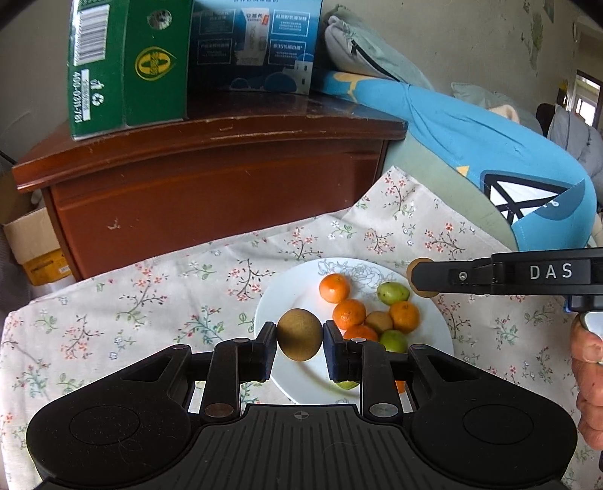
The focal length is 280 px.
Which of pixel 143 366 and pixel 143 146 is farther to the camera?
pixel 143 146

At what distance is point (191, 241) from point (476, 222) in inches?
14.02

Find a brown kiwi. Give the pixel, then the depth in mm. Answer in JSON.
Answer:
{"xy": [300, 333], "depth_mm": 140}

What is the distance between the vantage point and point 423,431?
50 millimetres

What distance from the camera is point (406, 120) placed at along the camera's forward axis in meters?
0.365

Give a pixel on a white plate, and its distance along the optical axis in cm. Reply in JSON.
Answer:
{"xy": [271, 301], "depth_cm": 27.6}

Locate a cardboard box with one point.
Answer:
(34, 241)

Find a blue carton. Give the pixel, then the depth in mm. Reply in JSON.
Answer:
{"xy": [256, 45], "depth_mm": 381}

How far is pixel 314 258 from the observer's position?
1.159 feet

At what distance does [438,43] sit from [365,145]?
81.9 cm

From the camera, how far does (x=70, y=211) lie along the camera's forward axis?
0.679ft

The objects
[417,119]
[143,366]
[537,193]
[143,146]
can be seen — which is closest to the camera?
[143,366]

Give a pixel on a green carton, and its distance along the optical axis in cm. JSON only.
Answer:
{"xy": [127, 63], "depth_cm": 15.5}

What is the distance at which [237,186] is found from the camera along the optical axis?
30.4cm

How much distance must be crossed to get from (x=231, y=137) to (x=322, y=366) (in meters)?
0.230

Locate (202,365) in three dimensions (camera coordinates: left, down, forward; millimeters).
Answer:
(35, 37, 90)

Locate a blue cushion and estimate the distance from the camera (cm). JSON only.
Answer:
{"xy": [490, 150], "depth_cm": 26.6}

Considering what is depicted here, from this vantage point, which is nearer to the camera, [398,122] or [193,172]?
[193,172]

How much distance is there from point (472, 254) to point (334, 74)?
16.55 inches

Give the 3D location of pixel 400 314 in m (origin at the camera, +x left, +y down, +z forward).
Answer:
(-0.097, 0.053, 0.263)

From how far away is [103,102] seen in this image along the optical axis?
0.542 feet

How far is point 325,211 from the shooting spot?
0.405 meters

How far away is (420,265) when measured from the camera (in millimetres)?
166
